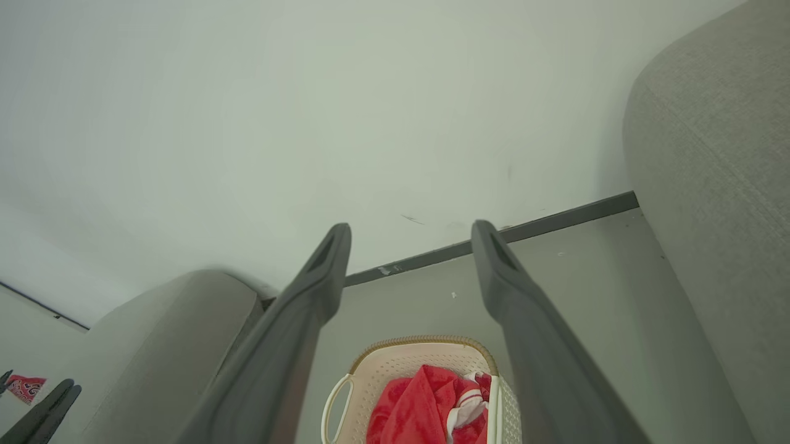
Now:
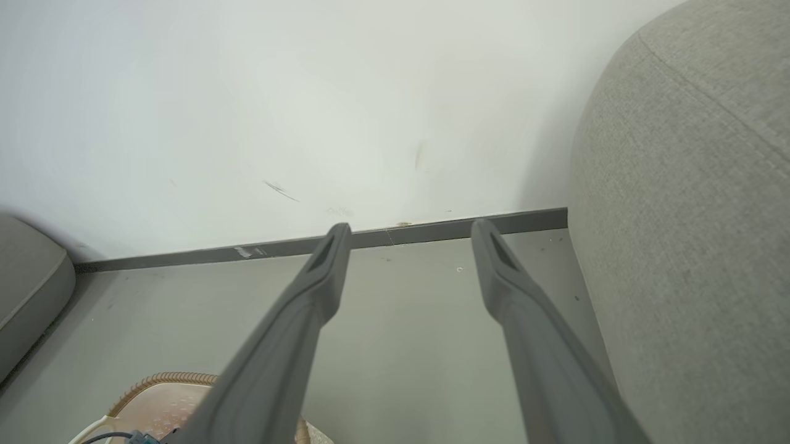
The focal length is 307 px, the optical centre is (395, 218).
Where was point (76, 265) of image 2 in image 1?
[263, 301]
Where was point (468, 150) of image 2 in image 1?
[548, 162]
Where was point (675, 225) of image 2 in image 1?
[671, 184]
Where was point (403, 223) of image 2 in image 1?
[506, 226]
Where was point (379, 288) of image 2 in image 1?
hidden
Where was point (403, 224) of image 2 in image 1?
[506, 227]
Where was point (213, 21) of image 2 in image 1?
[370, 124]
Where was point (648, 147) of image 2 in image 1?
[654, 145]
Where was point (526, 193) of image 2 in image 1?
[602, 184]
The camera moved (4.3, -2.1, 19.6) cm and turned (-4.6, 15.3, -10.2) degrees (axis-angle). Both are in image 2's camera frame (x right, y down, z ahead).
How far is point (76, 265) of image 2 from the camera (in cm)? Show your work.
In image 1: (263, 301)
Lens distortion: too large to triangulate
Depth by eye ≈ 88.2 cm
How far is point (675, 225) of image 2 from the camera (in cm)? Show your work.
In image 1: (671, 184)
Lens distortion: small
Corrected for the turn = (671, 184) rotated by (4.6, -15.3, 10.2) degrees = (554, 202)
Shift in x = 554 - 675 = -121 px
Pixels from centre = 554 - 395 = 159 px
Depth = (focal length × move right - pixels from centre × move ahead) / shift = (307 × 4.3 - 159 × 19.6) / (-121) = (1320.1 - 3116.4) / (-121) = -1796.3 / (-121) = 14.8 cm
